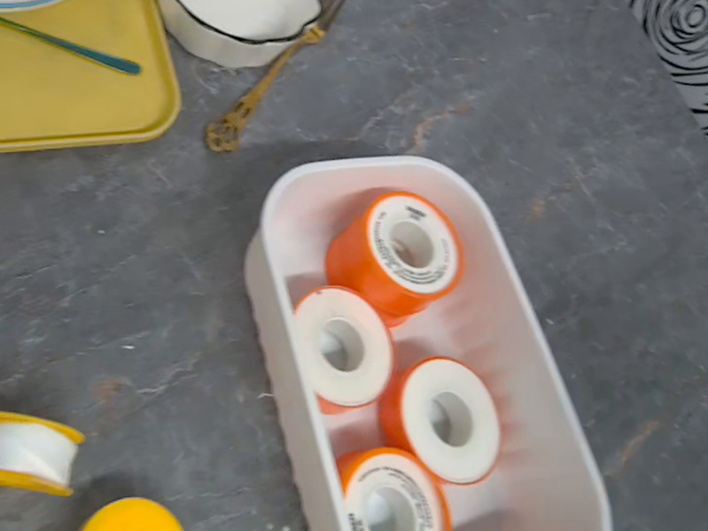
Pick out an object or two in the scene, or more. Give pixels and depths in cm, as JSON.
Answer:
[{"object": "storage box", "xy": [536, 427], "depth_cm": 40.7}]

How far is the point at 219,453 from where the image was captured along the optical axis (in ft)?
1.125

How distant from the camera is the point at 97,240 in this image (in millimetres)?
345

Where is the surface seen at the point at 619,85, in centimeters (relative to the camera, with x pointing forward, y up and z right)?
(67.3, 16.8, 24.6)

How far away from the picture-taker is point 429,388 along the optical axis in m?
0.393

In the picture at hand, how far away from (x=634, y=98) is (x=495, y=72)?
162 mm

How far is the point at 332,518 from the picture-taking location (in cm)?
30.6

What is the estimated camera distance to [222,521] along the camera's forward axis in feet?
1.087

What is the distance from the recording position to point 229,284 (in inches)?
15.09

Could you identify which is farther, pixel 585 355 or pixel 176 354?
pixel 585 355

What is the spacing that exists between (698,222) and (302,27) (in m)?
0.411

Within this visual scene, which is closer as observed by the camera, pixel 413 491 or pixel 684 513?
pixel 413 491

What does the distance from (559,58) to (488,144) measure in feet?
0.507

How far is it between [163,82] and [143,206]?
94 millimetres

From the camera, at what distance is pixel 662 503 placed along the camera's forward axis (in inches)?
19.54

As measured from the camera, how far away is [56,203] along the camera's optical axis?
13.36 inches

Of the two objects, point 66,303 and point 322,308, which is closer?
point 66,303

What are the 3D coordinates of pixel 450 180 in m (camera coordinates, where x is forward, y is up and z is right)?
(0.418, 0.052, 0.057)
